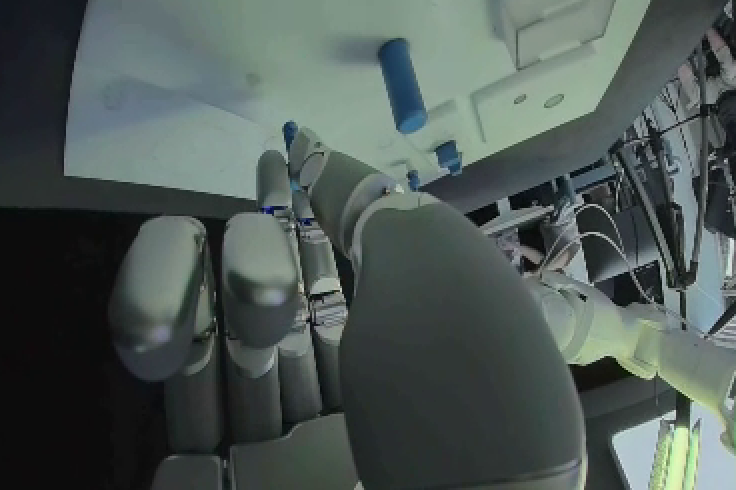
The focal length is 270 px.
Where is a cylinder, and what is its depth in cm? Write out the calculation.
Pixel: (405, 99)
Edges: (391, 40), (414, 131)
Span in the image = √((414 − 391)² + (131 − 40)²) = 94 px
True span ≈ 4.2 cm
Distance from the camera = focal length × true span ÷ span in the image = 270 × 4.2 ÷ 94 = 12.1 cm
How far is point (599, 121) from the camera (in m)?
0.305
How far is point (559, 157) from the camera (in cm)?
44.3
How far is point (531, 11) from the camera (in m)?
0.106
